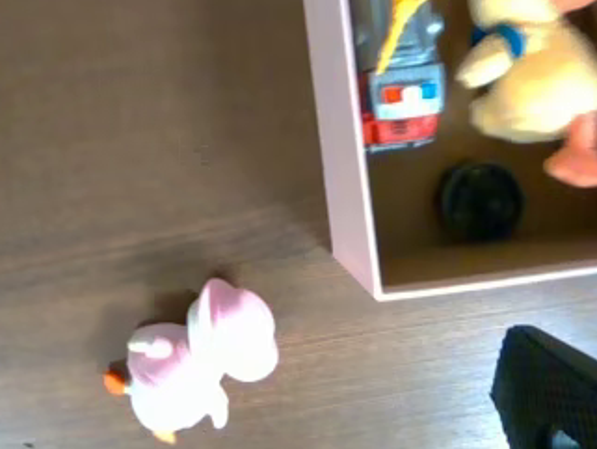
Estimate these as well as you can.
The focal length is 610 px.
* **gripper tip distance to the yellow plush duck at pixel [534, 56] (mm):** 330
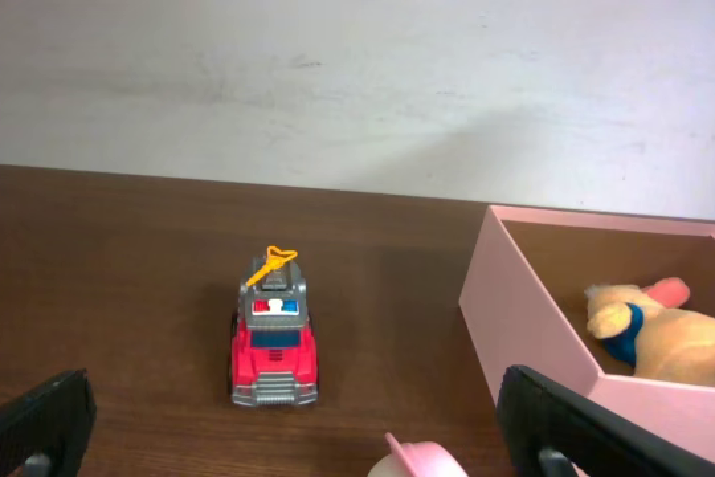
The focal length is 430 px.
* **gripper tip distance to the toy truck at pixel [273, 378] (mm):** 192
